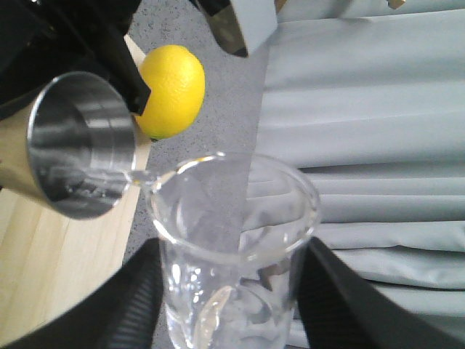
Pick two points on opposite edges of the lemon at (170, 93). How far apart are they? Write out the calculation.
Actual size ≈ 8.0 cm
Edge pixels: (168, 137), (174, 45)
Size in pixels = √((174 − 168)² + (137 − 45)²) = 92 px
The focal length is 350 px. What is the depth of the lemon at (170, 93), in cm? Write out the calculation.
Distance from the camera = focal length × actual size / size in pixels = 350 × 8.0 / 92 = 30.4 cm
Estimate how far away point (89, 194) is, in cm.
13.1
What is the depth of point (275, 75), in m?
0.782
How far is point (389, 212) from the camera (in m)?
0.565
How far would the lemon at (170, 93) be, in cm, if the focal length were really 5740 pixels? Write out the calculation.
Distance from the camera = focal length × actual size / size in pixels = 5740 × 8.0 / 92 = 499.1 cm
